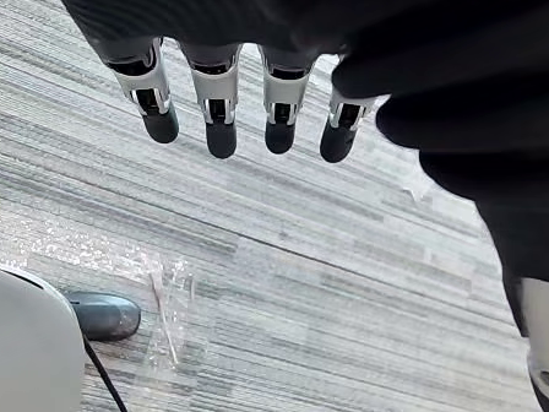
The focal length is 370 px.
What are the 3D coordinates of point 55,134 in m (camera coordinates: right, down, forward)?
(-0.311, -0.102, 0.553)

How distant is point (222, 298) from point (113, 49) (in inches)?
20.02

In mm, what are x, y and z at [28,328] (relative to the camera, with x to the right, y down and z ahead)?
(-109, 54, 172)

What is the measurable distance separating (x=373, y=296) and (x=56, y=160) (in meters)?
0.53

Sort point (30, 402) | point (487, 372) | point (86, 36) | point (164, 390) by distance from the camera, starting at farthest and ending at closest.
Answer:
point (487, 372) > point (164, 390) > point (30, 402) > point (86, 36)

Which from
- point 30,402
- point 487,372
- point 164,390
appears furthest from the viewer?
point 487,372

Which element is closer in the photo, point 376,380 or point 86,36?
point 86,36

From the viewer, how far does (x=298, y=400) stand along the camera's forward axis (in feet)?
1.88

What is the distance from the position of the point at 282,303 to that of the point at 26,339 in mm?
448

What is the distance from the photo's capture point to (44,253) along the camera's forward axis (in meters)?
0.53

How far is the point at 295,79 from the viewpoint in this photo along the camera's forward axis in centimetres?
13.5

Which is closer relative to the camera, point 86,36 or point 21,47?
point 86,36

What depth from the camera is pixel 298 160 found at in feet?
2.08

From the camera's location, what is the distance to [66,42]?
57.7 centimetres

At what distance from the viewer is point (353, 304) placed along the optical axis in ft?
2.03

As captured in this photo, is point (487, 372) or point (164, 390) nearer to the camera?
point (164, 390)

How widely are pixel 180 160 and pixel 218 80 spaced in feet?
1.51

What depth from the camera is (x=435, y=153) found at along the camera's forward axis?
0.228 ft

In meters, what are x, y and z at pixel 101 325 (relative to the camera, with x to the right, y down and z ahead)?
(-0.222, 0.154, 0.491)

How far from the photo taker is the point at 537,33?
0.04m

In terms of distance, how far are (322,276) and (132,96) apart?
51.1cm

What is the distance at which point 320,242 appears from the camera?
2.040 feet

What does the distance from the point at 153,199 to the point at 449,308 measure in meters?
0.55
